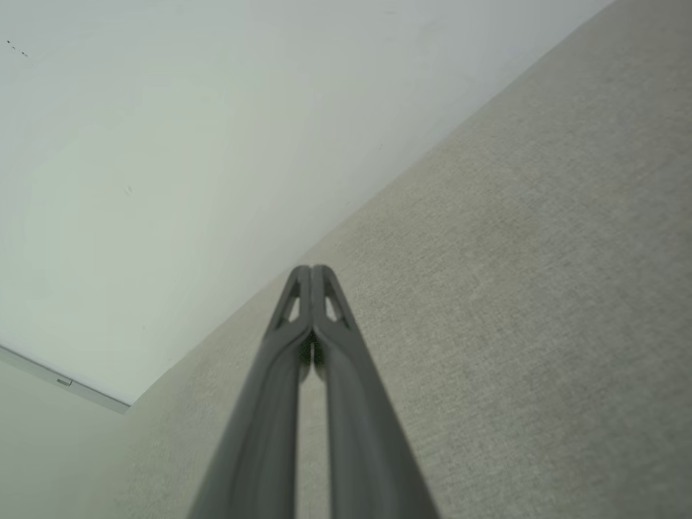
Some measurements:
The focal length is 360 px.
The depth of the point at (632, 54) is 0.280 meters.
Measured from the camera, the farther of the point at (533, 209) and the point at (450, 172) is the point at (450, 172).
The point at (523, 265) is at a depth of 0.223 meters.
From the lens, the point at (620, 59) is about 0.287 meters away.
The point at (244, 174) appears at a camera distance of 0.619 meters.
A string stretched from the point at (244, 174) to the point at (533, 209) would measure 0.498 meters.
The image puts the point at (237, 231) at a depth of 0.680 meters.
